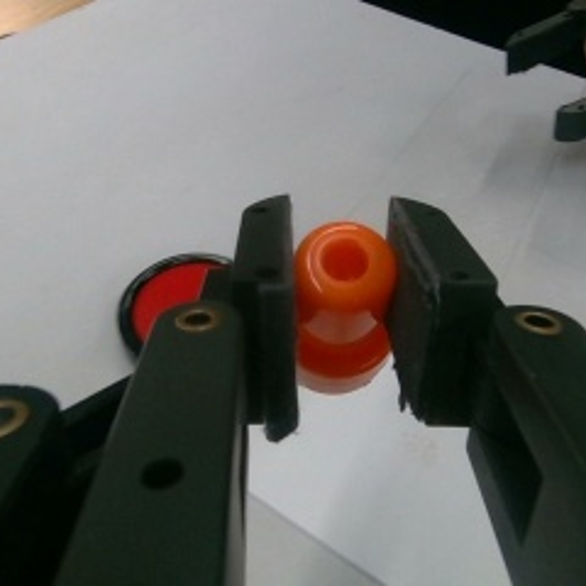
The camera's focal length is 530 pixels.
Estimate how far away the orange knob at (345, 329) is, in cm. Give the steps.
Actual span ≈ 3.5 cm
Edge pixels: (345, 223), (345, 391)
Span in the image = 391 − 223 = 168 px
Distance from the camera = focal length × actual span / span in the image = 530 × 3.5 / 168 = 11.0 cm
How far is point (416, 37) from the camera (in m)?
0.474
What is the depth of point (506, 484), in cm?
7.4
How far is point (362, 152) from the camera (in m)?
0.349
